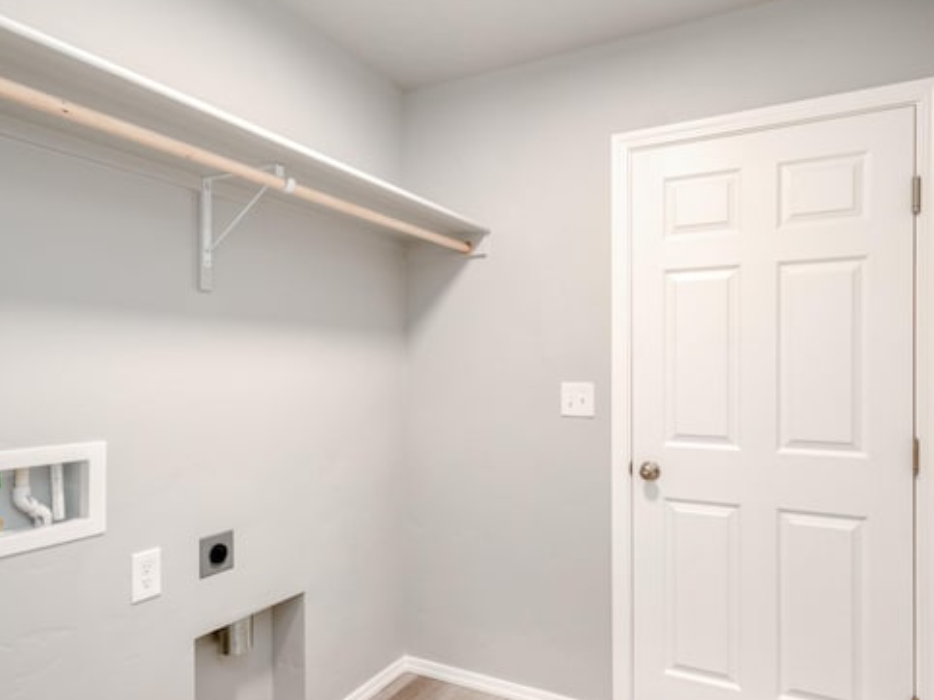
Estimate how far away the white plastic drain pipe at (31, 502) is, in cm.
135.3
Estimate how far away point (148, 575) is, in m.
1.568
